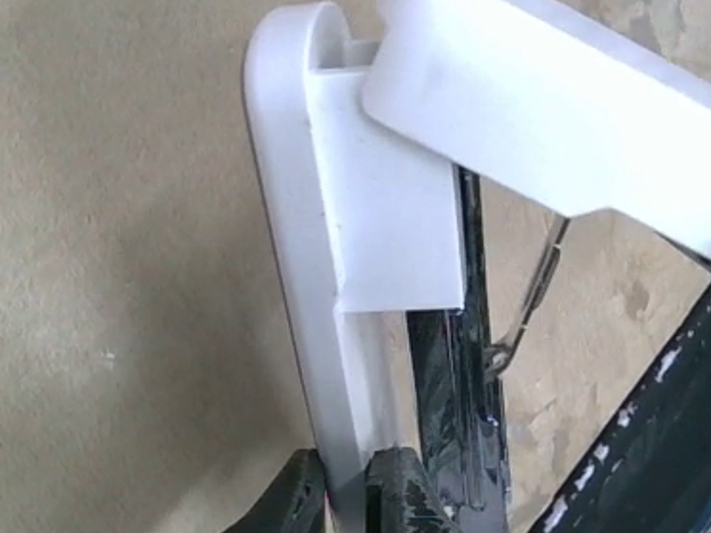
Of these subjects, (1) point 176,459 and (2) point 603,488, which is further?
(2) point 603,488

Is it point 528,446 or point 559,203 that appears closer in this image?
point 559,203

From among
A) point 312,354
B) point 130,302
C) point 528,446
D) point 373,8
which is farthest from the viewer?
point 528,446

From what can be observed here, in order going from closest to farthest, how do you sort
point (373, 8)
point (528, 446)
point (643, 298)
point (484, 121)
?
point (484, 121), point (373, 8), point (528, 446), point (643, 298)

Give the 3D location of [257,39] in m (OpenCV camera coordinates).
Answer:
(-0.013, -0.030, 0.114)

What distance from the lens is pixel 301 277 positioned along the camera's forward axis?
123 millimetres

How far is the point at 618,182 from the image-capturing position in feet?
0.35

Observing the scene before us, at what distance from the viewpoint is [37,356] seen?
0.15 m

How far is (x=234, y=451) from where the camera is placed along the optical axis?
0.17 m

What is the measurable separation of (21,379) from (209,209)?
0.05 m

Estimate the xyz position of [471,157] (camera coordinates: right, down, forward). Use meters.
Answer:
(0.015, -0.014, 0.109)

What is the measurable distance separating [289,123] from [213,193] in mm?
59

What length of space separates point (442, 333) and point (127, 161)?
0.224 ft

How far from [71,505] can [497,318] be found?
118mm

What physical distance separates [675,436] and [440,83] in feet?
0.68

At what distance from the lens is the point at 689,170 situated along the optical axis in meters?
0.10

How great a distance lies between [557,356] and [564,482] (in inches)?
1.54

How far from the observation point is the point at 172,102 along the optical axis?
164mm

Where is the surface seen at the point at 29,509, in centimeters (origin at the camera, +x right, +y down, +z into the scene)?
(-5.8, 4.3, 14.7)

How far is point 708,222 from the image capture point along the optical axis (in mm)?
106

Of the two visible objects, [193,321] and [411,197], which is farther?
[193,321]

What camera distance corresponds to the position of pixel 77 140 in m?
0.15

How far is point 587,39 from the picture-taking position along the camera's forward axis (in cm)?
10.3
